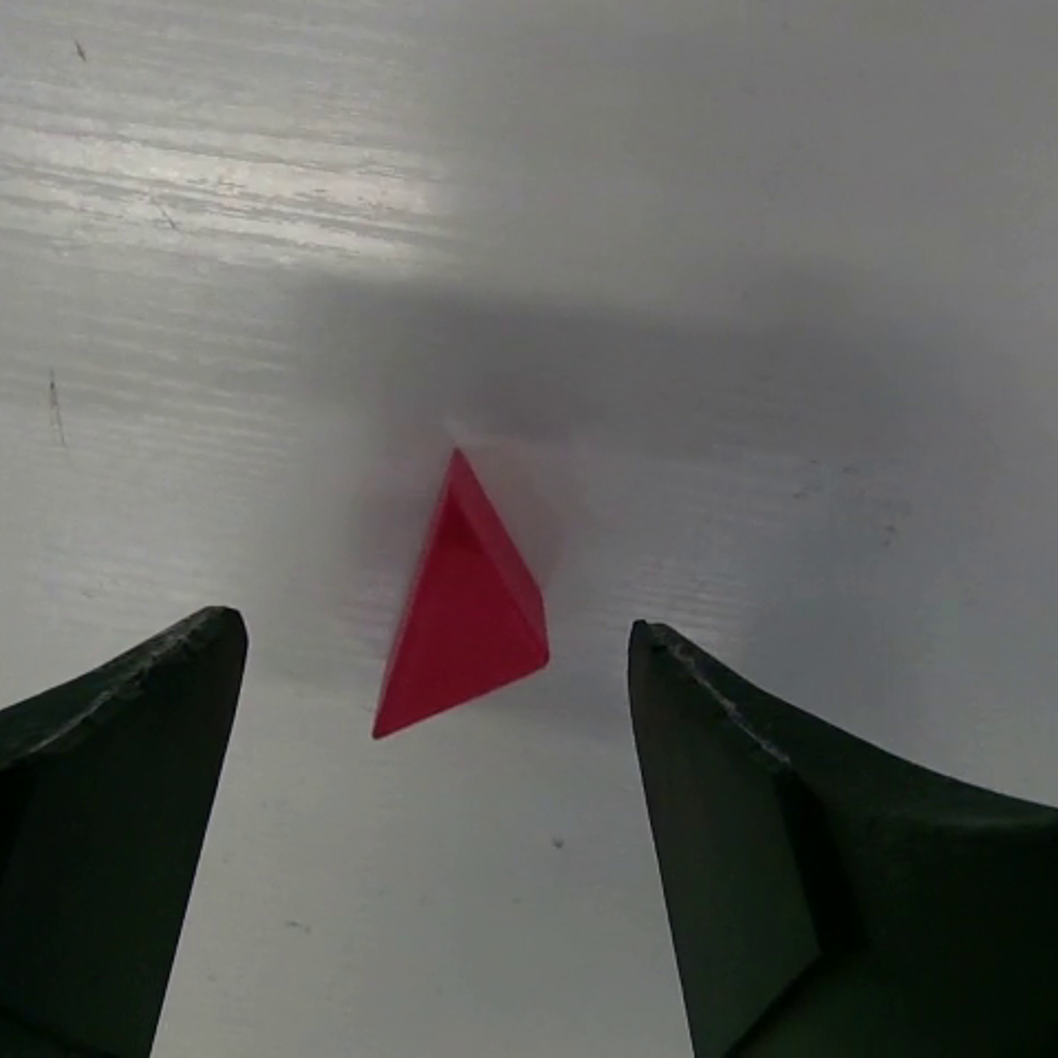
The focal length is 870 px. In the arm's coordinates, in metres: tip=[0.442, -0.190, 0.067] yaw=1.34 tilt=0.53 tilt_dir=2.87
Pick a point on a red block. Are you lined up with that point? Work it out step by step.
Red block: pixel (472, 633)
Going straight down, the gripper lands at: (432, 583)
Error right in the picture ≈ 0.008 m
Error up in the picture ≈ -0.011 m
Picture right, in the arm's axes = (cos(yaw), sin(yaw)) = (cos(1.34), sin(1.34)) = (0.229, 0.973)
Picture up, in the arm's axes = (-sin(yaw), cos(yaw)) = (-0.973, 0.229)
Move = error right × picture right + error up × picture up = 0.008 × (0.229, 0.973) + (-0.011) × (-0.973, 0.229) = (0.013, 0.005) m
Target = tip + move = (0.442, -0.190) + (0.013, 0.005) = (0.455, -0.185) m
Length of the move = √(0.013² + 0.005²) = 0.014 m
Lined up (within 0.02 m)? 0.014 < 0.02, so yes
